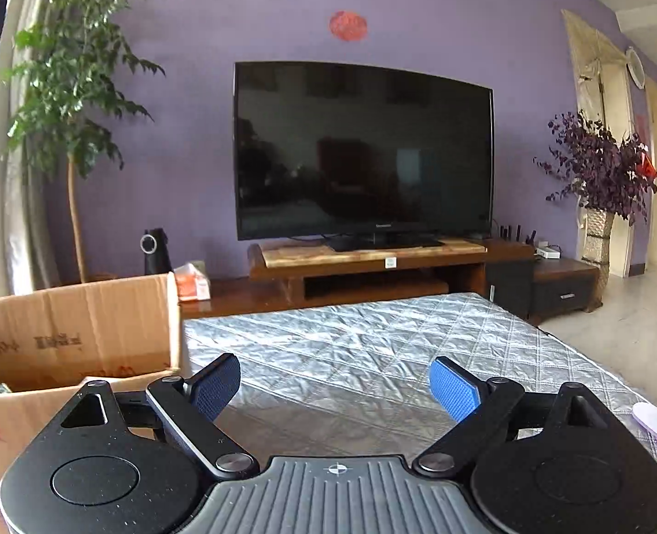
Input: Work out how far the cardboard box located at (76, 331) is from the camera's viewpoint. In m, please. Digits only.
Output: 0.29
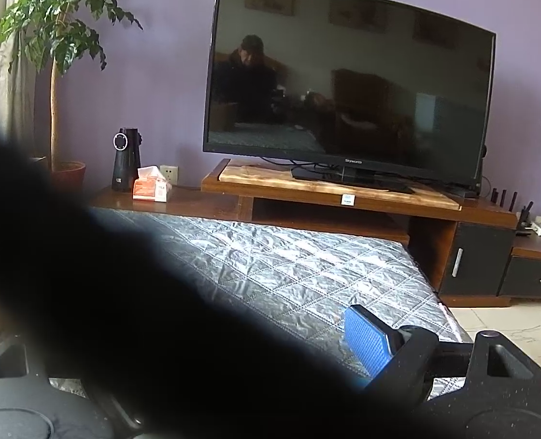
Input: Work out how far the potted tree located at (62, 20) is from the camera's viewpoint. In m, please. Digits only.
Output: 0.99
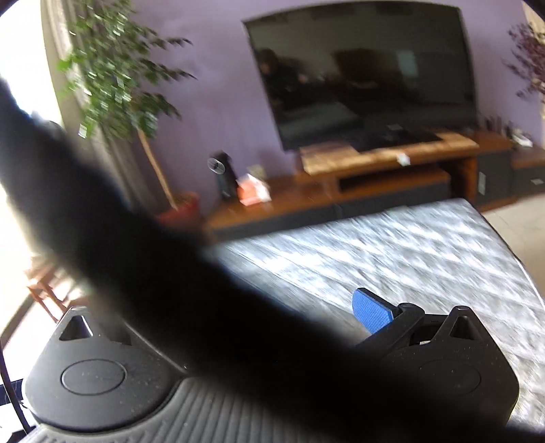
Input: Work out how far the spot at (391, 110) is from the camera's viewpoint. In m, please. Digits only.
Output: 0.91
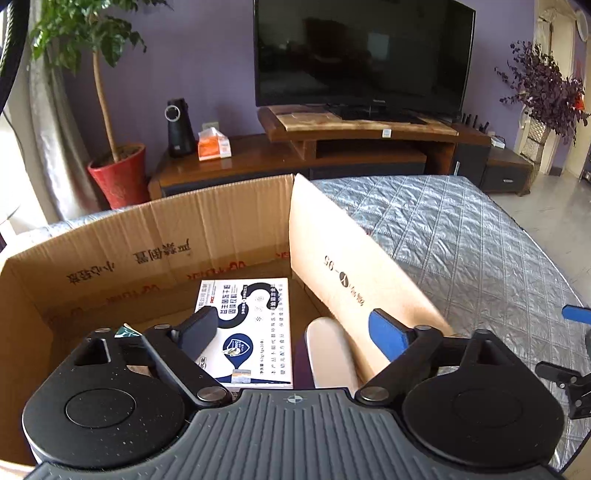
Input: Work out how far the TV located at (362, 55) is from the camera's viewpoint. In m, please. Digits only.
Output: 0.86
